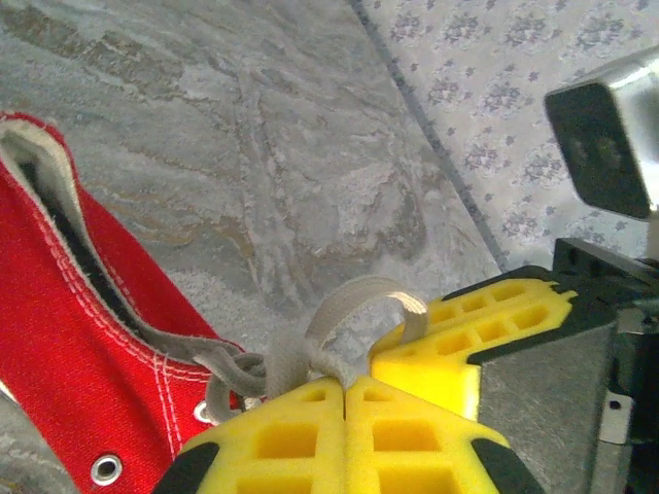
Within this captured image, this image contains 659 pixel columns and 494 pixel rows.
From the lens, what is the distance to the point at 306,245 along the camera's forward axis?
288 mm

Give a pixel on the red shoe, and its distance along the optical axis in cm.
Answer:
[82, 340], 11.7 cm

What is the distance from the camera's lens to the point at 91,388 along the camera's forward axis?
119mm

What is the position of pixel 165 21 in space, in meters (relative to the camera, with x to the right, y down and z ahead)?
(-0.119, -0.159, 0.281)

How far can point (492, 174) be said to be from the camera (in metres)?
0.60

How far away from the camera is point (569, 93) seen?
0.12 m

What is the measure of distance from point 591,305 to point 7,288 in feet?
0.54

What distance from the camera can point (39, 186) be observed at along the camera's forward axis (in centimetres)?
11.6

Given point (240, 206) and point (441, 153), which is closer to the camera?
point (240, 206)

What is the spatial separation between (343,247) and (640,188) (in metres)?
0.22

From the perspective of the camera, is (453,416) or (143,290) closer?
(453,416)

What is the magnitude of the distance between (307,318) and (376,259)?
0.10 m

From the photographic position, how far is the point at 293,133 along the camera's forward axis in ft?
1.10

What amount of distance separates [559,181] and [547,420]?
53.8cm

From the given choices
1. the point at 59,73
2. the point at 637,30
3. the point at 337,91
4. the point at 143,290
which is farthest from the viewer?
the point at 637,30

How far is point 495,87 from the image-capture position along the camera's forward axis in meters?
0.57

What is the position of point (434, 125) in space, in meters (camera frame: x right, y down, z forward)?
(0.156, -0.193, 0.634)

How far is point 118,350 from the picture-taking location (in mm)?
121
